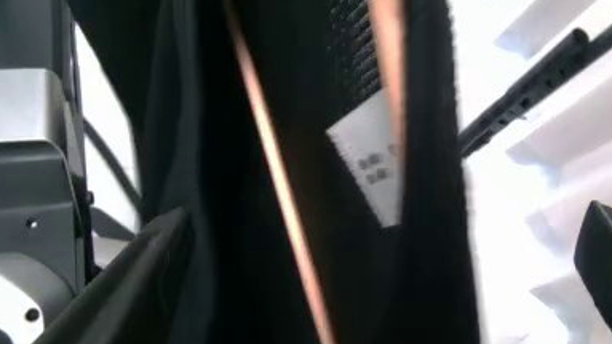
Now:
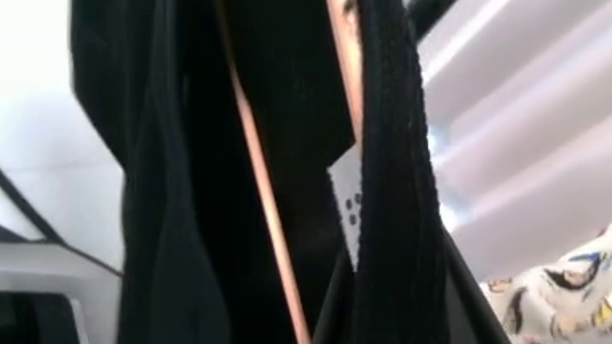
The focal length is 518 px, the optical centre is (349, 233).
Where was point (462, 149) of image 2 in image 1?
[571, 195]
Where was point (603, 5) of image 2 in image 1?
out of view
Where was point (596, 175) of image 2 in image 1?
out of view
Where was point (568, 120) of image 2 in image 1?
out of view
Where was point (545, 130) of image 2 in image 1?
out of view
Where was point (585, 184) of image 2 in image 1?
out of view
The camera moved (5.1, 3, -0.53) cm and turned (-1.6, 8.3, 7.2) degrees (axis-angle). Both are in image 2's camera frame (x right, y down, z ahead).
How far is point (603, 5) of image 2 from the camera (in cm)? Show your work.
Match in image 1: out of view, so can't triangulate
Depth ≈ 98.6 cm
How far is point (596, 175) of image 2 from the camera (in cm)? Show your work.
Match in image 1: out of view, so can't triangulate
Depth ≈ 103.1 cm
